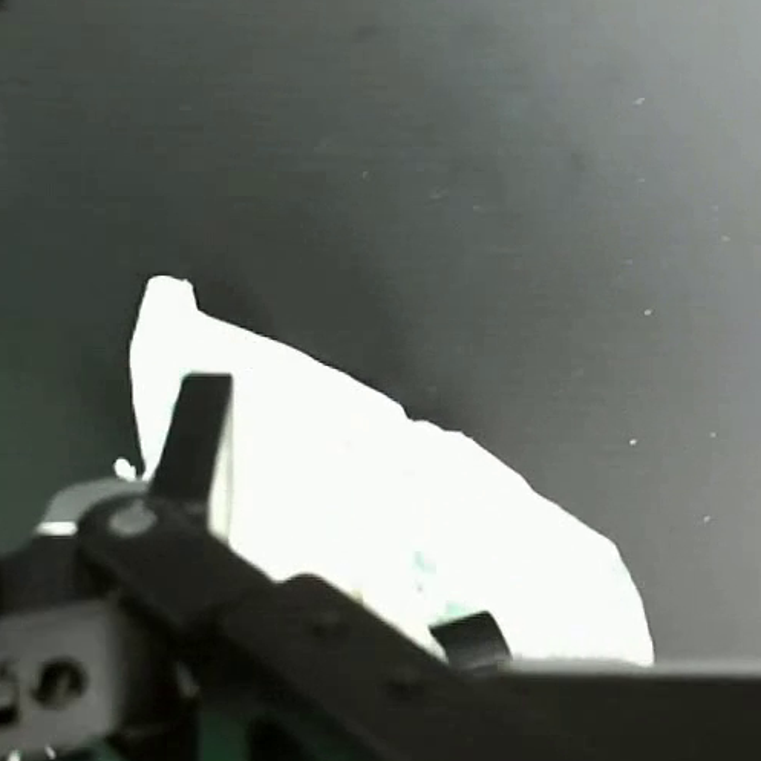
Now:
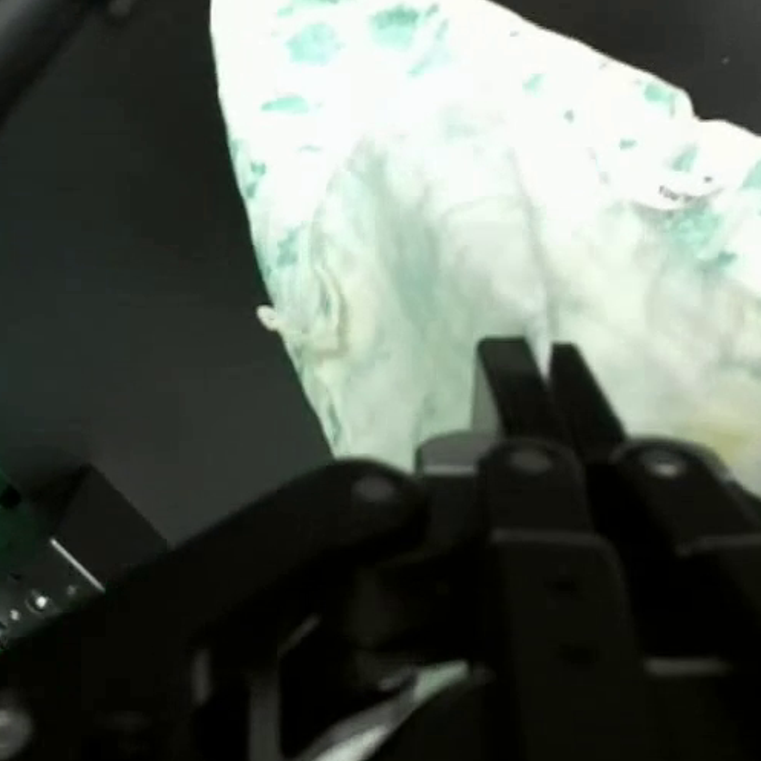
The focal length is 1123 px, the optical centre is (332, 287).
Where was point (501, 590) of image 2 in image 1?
on the gripper
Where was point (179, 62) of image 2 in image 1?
[110, 376]
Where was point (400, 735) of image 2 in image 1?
on the gripper
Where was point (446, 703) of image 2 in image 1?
on the gripper
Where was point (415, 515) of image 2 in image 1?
on the gripper
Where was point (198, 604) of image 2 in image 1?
on the gripper
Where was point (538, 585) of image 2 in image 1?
on the gripper
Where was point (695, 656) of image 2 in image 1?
on the gripper
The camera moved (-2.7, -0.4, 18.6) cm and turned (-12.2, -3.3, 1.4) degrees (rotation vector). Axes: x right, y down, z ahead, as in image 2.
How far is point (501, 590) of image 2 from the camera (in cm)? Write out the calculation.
Match in image 1: it moves with the camera, so can't triangulate
Depth by eye ≈ 9.6 cm
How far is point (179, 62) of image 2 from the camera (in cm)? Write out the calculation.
Match in image 1: (110, 376)
Lens distortion: small
Corrected for the turn = (110, 376) rotated by (12.2, 3.3, -1.4) degrees = (175, 141)
Parallax in y = 141 - 62 = 79 px
Pixels from centre = 141 - 287 = -146 px
Depth = (focal length · move down - pixels from centre · move ahead) / parallax = (1123 · (-0.4) - (-146) · 18.6) / 79 = (-449.2 - (-2715.6)) / 79 = 2266.4 / 79 = 28.7 cm
